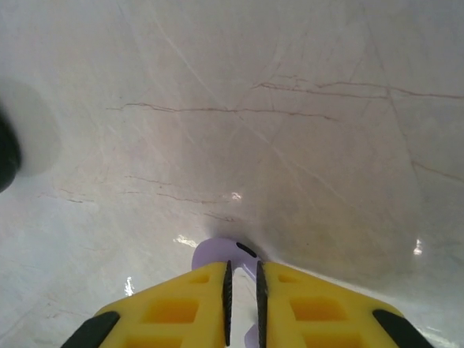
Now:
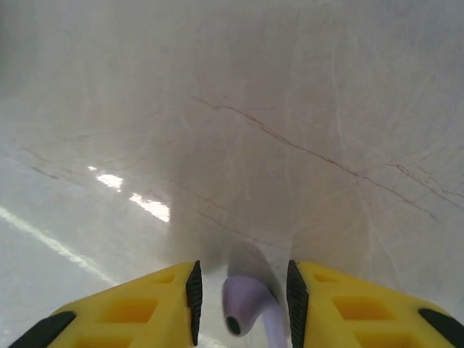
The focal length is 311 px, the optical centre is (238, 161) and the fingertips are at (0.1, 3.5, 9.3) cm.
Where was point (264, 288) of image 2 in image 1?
[235, 244]
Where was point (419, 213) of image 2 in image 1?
[312, 120]
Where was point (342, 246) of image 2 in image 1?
[267, 183]
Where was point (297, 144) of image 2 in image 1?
[179, 108]
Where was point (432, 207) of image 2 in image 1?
[321, 109]
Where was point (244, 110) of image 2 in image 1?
[136, 100]
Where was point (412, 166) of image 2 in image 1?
[274, 77]
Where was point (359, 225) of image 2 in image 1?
[268, 156]
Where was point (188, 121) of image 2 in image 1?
[114, 128]
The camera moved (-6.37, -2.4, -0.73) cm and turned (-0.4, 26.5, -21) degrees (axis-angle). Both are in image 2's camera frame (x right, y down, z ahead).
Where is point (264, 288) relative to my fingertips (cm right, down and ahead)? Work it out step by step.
Match in image 1: (235, 244)
Lens distortion: small
Without the rotation = (235, 244) rotated by (0.4, -26.5, 21) degrees = (47, 217)
Disparity in x = 47 - 264 = -217 px
Pixels from centre = 47 - 238 = -191 px
Depth = (focal length * move right - pixels from centre * move ahead) / disparity = (311 * (-6.37) - (-191) * (-0.73)) / (-217) = (-1981.07 - 139.43) / (-217) = -2120.5 / (-217) = 9.8 cm
Right of the camera = (x - centre x) * depth / focal length = (264 - 238) * 9.8 / 311 = 0.8 cm
Down from the camera = (y - centre y) * depth / focal length = (288 - 161) * 9.8 / 311 = 4.0 cm
Offset = (right, down, depth) - fingertips = (0.8, 4.0, 9.8) - (0.1, 3.5, 9.3) = (0.7, 0.5, 0.5) cm
Between the fingers? yes
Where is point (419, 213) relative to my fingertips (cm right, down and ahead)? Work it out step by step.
Match in image 1: (312, 120)
Lens distortion: small
Without the rotation = (312, 120) rotated by (0.4, -26.5, 21) degrees = (179, 121)
Disparity in x = 179 - 419 = -240 px
Pixels from centre = 179 - 238 = -59 px
Depth = (focal length * move right - pixels from centre * move ahead) / disparity = (311 * (-6.37) - (-59) * (-0.73)) / (-240) = (-1981.07 - 43.07) / (-240) = -2024.14 / (-240) = 8.4 cm
Right of the camera = (x - centre x) * depth / focal length = (419 - 238) * 8.4 / 311 = 4.9 cm
Down from the camera = (y - centre y) * depth / focal length = (213 - 161) * 8.4 / 311 = 1.4 cm
Offset = (right, down, depth) - fingertips = (4.9, 1.4, 8.4) - (0.1, 3.5, 9.3) = (4.8, -2.1, -0.9) cm
Between the fingers? no
